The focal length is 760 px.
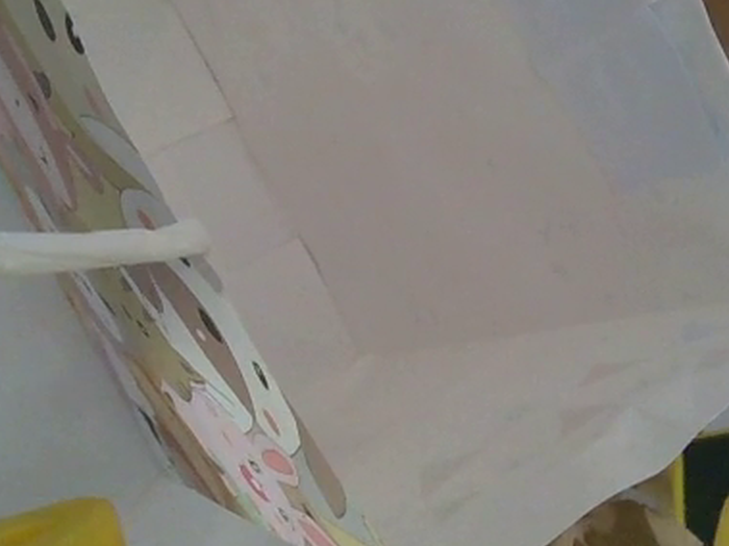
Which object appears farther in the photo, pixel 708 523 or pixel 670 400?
pixel 708 523

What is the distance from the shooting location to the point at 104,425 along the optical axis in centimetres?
34.1

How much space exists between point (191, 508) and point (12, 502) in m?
0.073

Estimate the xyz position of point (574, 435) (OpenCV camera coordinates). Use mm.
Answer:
(40, 31, 141)

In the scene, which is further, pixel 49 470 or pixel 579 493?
pixel 49 470

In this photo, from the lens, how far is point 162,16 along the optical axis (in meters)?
0.378

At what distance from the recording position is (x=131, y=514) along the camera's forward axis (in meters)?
0.339

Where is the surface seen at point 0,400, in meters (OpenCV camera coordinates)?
(-0.153, 0.054, 0.328)

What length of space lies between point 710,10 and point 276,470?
0.510 m

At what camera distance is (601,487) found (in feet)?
0.413

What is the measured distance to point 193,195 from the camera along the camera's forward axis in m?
0.373

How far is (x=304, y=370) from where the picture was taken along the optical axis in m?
0.378

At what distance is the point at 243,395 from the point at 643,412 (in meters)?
0.073

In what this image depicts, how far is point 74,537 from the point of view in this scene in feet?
0.279

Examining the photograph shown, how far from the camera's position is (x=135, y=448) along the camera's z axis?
13.54 inches

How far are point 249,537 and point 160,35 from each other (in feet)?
0.807

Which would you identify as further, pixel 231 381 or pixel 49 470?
pixel 49 470
